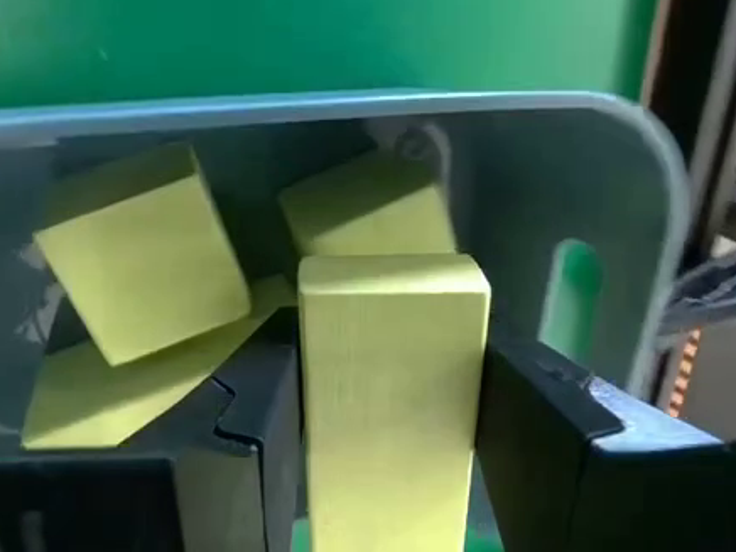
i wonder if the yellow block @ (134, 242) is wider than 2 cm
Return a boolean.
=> True
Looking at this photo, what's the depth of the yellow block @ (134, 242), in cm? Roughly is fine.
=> About 11 cm.
